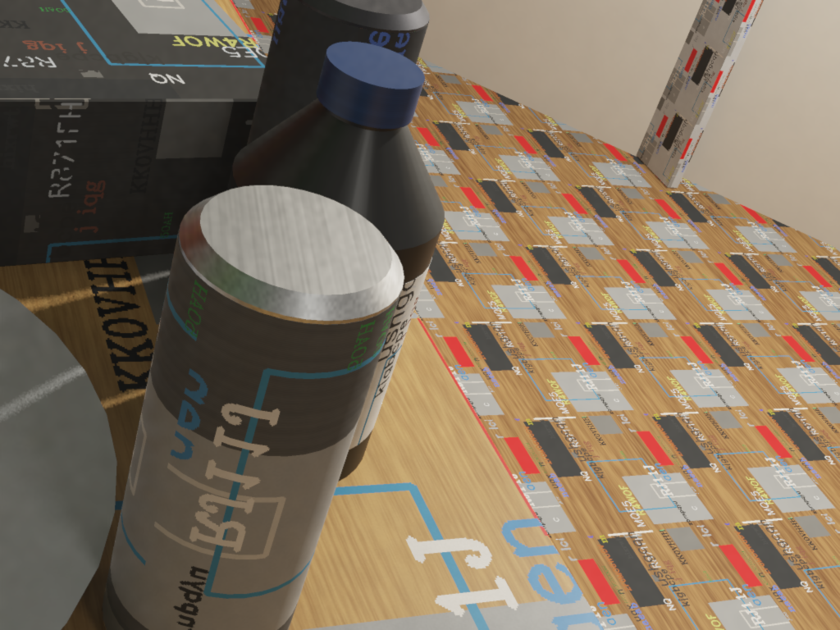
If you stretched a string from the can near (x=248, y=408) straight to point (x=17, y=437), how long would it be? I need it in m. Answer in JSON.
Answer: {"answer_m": 0.133}
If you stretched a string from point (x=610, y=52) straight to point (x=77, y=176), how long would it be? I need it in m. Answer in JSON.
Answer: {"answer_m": 2.583}
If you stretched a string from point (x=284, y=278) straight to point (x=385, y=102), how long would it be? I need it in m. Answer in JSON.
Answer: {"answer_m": 0.102}
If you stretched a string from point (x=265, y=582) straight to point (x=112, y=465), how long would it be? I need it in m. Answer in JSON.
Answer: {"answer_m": 0.080}
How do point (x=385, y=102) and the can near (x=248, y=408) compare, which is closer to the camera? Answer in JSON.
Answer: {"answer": "can near (x=248, y=408)"}
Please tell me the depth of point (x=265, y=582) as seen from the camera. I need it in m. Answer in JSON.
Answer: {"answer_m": 0.308}
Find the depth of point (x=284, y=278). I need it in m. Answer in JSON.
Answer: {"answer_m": 0.262}
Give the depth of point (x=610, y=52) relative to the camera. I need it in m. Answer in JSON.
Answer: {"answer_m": 2.900}
